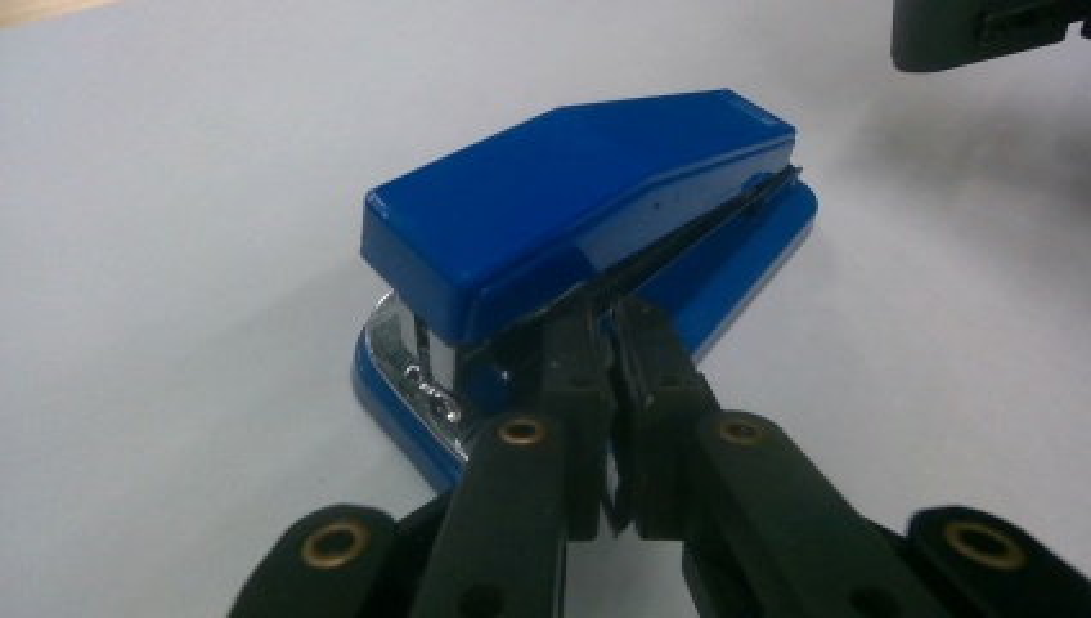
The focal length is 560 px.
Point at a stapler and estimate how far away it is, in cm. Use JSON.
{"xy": [639, 196], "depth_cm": 8.0}
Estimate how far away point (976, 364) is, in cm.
14.8
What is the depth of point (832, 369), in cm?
14.2
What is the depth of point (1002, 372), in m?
0.147
